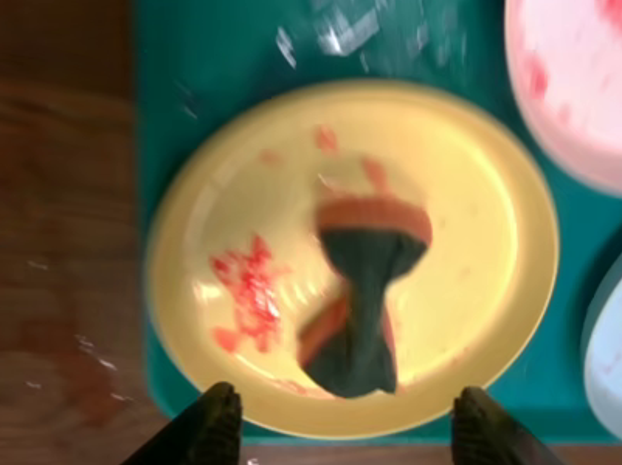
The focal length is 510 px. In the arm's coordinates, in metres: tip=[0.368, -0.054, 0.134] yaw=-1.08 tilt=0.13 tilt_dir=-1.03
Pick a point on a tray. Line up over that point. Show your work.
Tray: at (216, 5)
Going straight down, the gripper lands at: (304, 168)
Error right in the image ≈ -0.032 m
Error up in the image ≈ 0.066 m
Image right, in the arm's axes = (cos(yaw), sin(yaw)) = (cos(-1.08), sin(-1.08)) = (0.471, -0.882)
Image up, in the arm's axes = (-sin(yaw), cos(yaw)) = (0.882, 0.471)
Move = error right × image right + error up × image up = -0.032 × (0.471, -0.882) + 0.066 × (0.882, 0.471) = (0.043, 0.059) m
New position = tip + move = (0.368, -0.054) + (0.043, 0.059) = (0.411, 0.005) m
Length of the move = √(0.043² + 0.059²) = 0.073 m
Already lined up (within 0.02 m)? 0.073 ≥ 0.02, so no
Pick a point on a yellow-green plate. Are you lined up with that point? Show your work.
Yellow-green plate: at (233, 231)
Going straight down, the gripper lands at: (304, 168)
Error right in the image ≈ -0.033 m
Error up in the image ≈ -0.030 m
Image right, in the arm's axes = (cos(yaw), sin(yaw)) = (cos(-1.08), sin(-1.08)) = (0.471, -0.882)
Image up, in the arm's axes = (-sin(yaw), cos(yaw)) = (0.882, 0.471)
Move = error right × image right + error up × image up = -0.033 × (0.471, -0.882) + (-0.030) × (0.882, 0.471) = (-0.042, 0.015) m
New position = tip + move = (0.368, -0.054) + (-0.042, 0.015) = (0.326, -0.039) m
Length of the move = √((-0.042)² + 0.015²) = 0.045 m
Lined up (within 0.02 m)? 0.045 ≥ 0.02, so no
